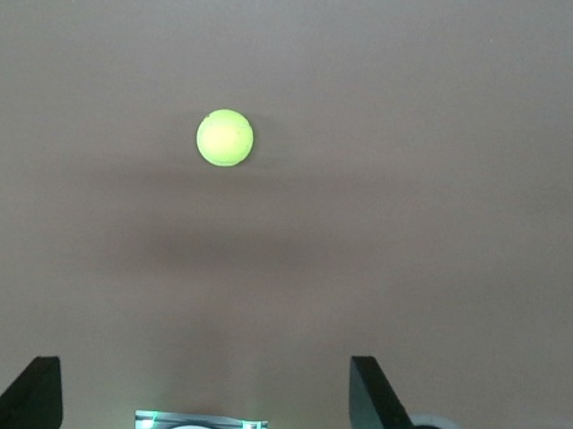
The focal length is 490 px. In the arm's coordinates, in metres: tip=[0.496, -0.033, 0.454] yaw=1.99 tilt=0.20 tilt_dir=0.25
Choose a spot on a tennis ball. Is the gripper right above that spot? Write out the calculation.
Tennis ball: at (224, 132)
Going straight down, the gripper lands at: (240, 131)
Gap right in the image: about -0.018 m
Gap up in the image: about -0.001 m
Image right, in the arm's axes = (cos(yaw), sin(yaw)) = (cos(1.99), sin(1.99)) = (-0.407, 0.913)
Image up, in the arm's axes = (-sin(yaw), cos(yaw)) = (-0.913, -0.407)
Move = gap right * image right + gap up * image up = -0.018 * (-0.407, 0.913) + (-0.001) * (-0.913, -0.407) = (0.008, -0.016) m
Goal = tip + move = (0.496, -0.033) + (0.008, -0.016) = (0.504, -0.049) m
Length of the move = sqrt(0.008^2 + (-0.016)^2) = 0.018 m
Lined up (within 0.02 m)? 0.018 < 0.02, so yes
